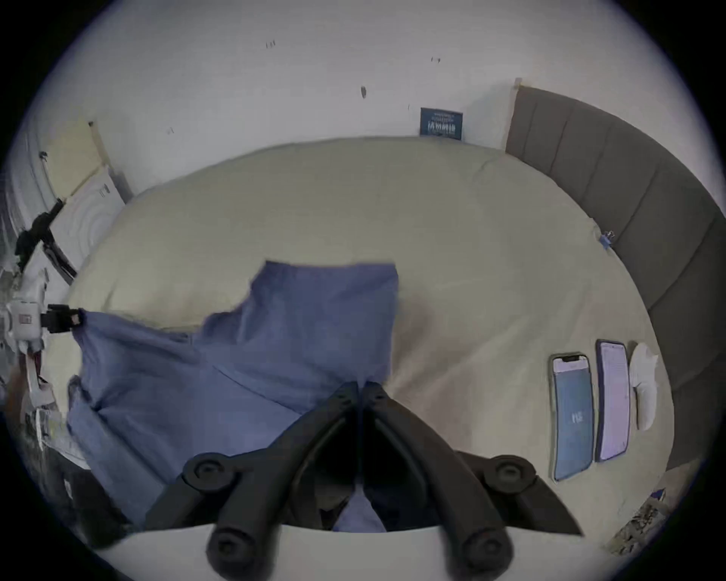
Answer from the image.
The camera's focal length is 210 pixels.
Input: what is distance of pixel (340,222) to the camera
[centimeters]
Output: 36.4 cm.
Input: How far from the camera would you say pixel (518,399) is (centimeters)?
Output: 17.1 cm.
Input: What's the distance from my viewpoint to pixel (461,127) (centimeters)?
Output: 64.3 cm.
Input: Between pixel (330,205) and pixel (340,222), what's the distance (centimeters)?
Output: 6.9 cm.
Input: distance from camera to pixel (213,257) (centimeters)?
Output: 33.8 cm.
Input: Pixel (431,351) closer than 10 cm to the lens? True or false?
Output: False.
